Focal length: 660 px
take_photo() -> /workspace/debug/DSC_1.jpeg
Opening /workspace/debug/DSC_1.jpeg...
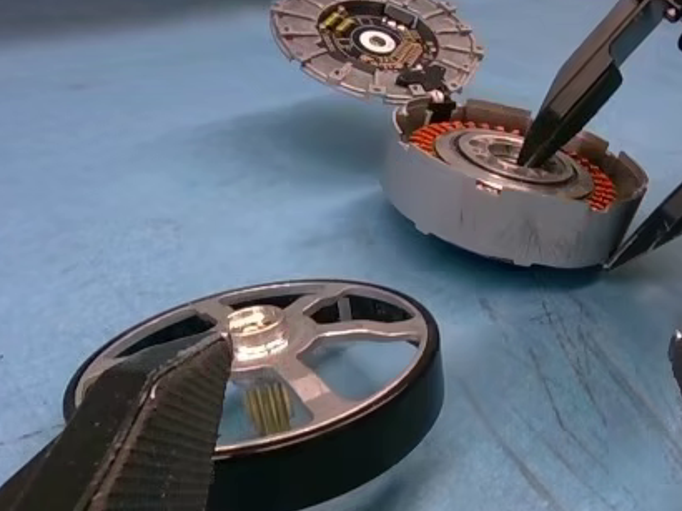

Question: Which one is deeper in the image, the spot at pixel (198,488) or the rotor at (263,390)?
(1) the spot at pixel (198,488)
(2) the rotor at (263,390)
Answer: 2

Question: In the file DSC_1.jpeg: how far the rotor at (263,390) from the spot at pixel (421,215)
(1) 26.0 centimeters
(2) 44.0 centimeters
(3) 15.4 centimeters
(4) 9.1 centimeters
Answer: 4

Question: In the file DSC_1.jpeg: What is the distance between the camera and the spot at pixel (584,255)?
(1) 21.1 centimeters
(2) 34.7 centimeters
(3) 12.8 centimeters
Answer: 1

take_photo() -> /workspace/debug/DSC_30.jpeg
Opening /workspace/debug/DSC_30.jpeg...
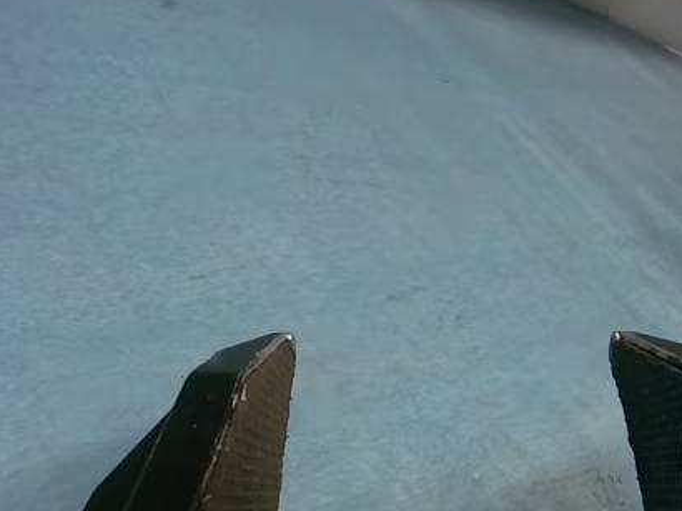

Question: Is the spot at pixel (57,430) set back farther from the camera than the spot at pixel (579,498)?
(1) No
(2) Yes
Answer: 1

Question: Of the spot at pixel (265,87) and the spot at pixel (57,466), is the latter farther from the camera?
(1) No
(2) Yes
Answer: 1

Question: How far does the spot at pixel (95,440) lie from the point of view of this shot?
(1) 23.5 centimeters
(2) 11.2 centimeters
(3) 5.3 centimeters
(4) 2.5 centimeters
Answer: 2

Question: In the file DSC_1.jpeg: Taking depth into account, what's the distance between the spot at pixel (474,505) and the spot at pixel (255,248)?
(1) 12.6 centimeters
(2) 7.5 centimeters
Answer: 1

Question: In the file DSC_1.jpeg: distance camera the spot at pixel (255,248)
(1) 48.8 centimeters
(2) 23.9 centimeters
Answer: 2

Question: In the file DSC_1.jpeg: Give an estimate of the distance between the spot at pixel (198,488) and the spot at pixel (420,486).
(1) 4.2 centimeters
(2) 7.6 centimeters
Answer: 2

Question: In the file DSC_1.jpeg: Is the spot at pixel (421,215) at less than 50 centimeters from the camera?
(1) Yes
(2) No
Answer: 1

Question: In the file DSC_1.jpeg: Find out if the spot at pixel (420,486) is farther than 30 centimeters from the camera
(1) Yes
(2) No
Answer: 2

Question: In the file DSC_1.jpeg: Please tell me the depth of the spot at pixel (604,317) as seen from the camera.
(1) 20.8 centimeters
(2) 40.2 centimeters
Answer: 1

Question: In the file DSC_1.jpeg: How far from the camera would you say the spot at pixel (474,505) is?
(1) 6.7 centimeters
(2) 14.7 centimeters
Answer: 2

